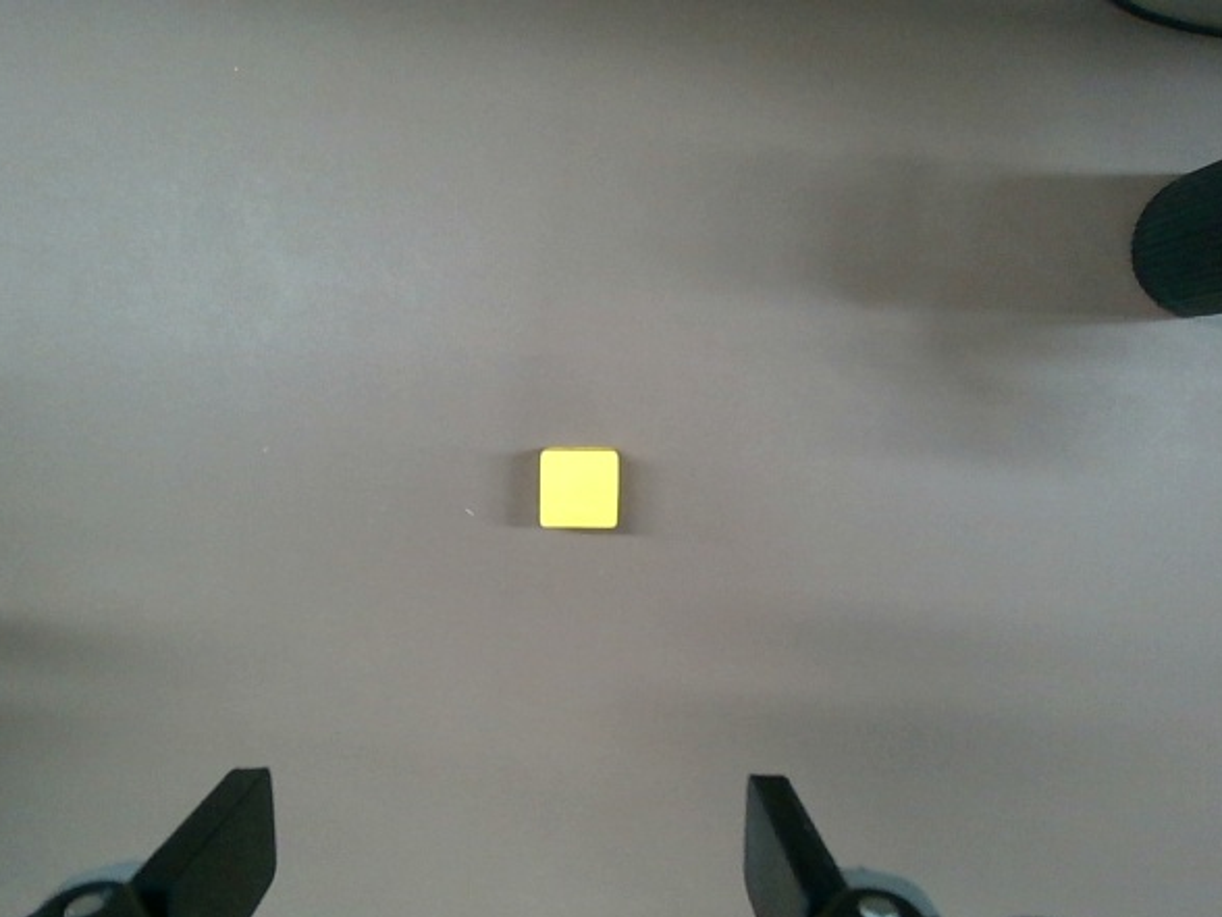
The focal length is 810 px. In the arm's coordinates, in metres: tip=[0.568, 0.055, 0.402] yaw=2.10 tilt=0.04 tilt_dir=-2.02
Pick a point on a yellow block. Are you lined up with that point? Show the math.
Yellow block: pixel (580, 477)
Where the gripper would land: (562, 537)
Gap right in the image ≈ 0.014 m
Gap up in the image ≈ 0.046 m
Image right, in the arm's axes = (cos(yaw), sin(yaw)) = (cos(2.10), sin(2.10)) = (-0.505, 0.863)
Image up, in the arm's axes = (-sin(yaw), cos(yaw)) = (-0.863, -0.505)
Move = gap right × image right + gap up × image up = 0.014 × (-0.505, 0.863) + 0.046 × (-0.863, -0.505) = (-0.047, -0.011) m
Target = tip + move = (0.568, 0.055) + (-0.047, -0.011) = (0.521, 0.044) m
Distance to move = √((-0.047)² + (-0.011)²) = 0.048 m
Lined up (within 0.02 m)? 0.048 ≥ 0.02, so no
